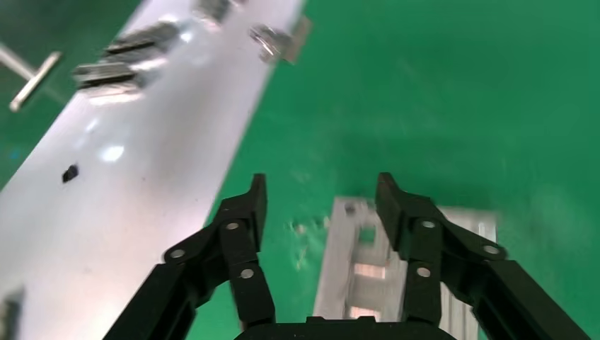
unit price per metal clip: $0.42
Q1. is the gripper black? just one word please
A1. yes

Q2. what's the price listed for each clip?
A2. $0.42 per clip

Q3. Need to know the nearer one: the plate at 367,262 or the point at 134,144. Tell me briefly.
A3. The plate at 367,262 is the nearer one.

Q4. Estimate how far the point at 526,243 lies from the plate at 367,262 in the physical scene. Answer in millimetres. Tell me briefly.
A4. They're about 104 mm apart.

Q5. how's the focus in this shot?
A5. it's fairly soft and blurry, especially toward the top of the photo.

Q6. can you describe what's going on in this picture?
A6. a black two-fingered gripper reaches in from the bottom over a green surface, with a silvery slotted metal piece below and between its fingers. on the left there's a shiny pale panel lying at an angle, with some metal bits along its upper part and a small black piece on it.

